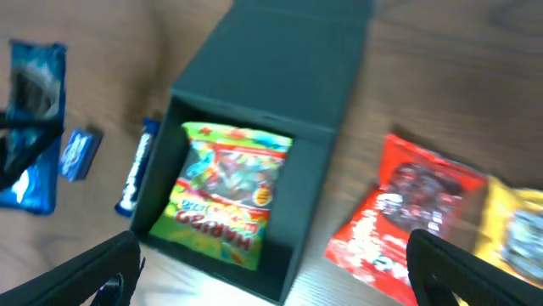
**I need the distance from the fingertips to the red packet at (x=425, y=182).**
About 25.9 centimetres straight-line.

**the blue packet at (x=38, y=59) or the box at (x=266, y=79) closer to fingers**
closer: the box

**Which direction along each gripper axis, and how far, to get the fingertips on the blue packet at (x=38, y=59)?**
It's 22.3 centimetres left, 4.2 centimetres up and 20.1 centimetres forward in the gripper's frame.

